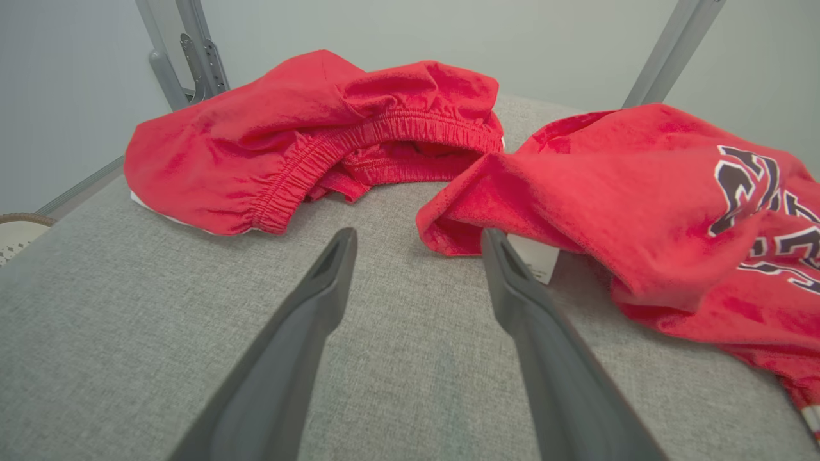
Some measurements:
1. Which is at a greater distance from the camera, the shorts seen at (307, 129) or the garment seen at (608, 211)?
The shorts
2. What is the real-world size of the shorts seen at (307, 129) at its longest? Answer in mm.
247 millimetres
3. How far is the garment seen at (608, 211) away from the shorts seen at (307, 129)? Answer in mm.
164 millimetres
